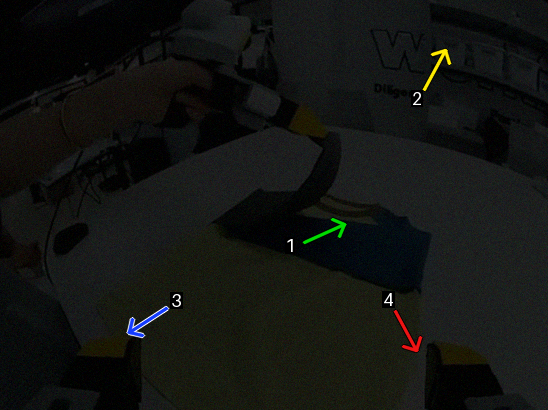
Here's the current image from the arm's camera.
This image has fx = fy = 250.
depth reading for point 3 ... 229 mm.
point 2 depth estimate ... 1343 mm.
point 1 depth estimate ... 396 mm.
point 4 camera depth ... 193 mm.
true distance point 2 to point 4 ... 2174 mm.
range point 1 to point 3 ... 350 mm.
